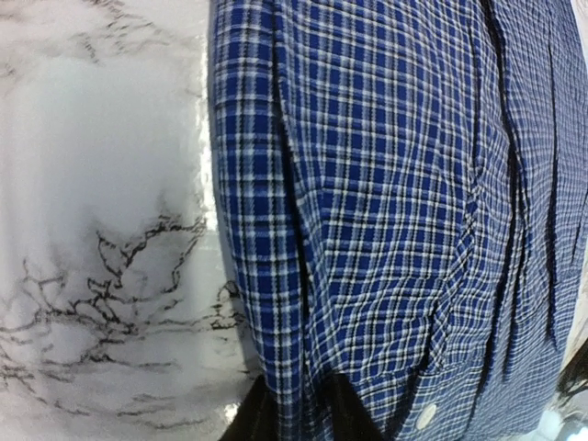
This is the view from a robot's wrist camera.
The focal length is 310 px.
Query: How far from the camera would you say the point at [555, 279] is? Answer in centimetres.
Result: ~15.3 centimetres.
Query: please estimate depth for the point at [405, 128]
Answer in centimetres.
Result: ~8.8 centimetres.
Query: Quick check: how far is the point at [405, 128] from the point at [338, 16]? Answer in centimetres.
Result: ~3.9 centimetres.
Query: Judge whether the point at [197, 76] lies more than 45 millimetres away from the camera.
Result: Yep.
